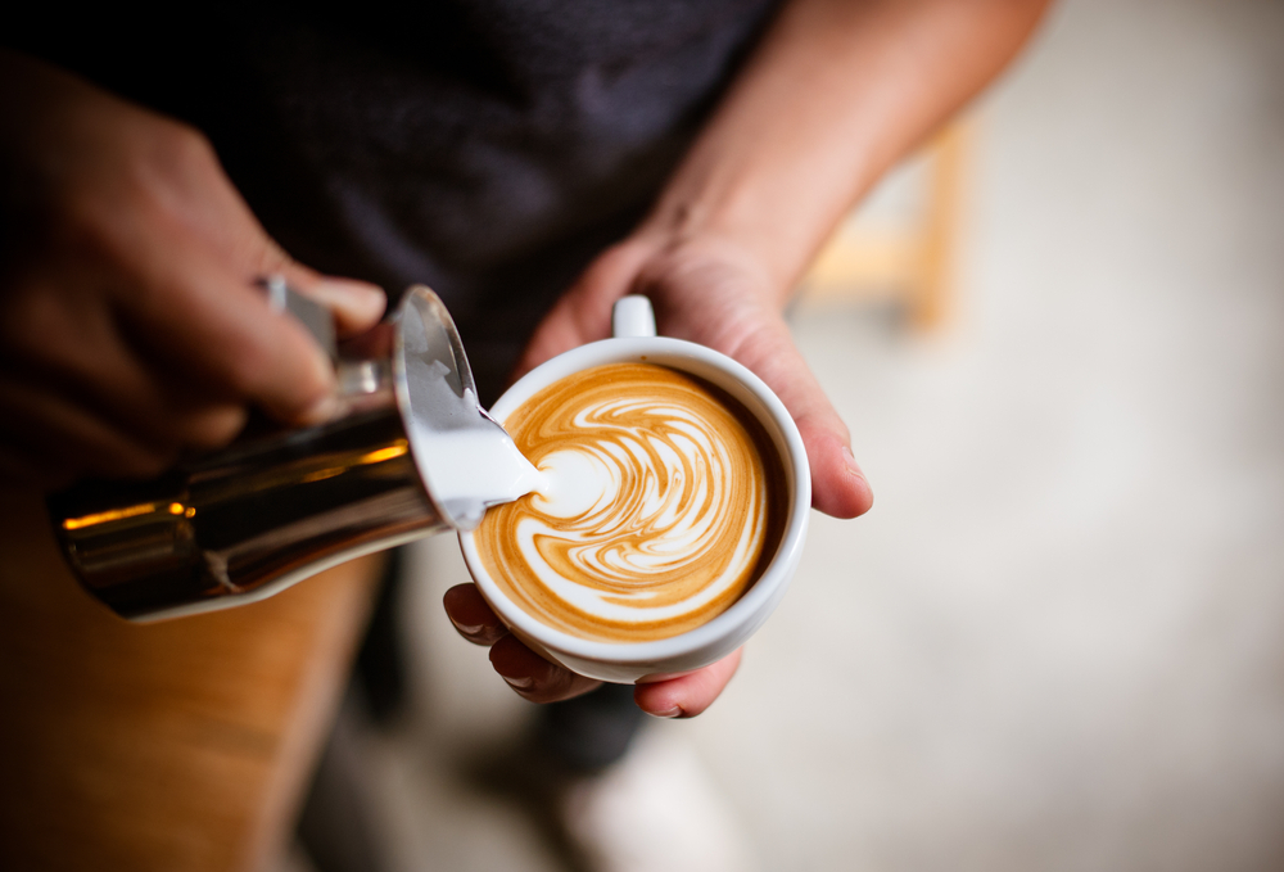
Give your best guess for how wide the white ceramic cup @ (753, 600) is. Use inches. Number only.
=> 3.7
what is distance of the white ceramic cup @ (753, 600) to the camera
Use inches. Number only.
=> 10.2
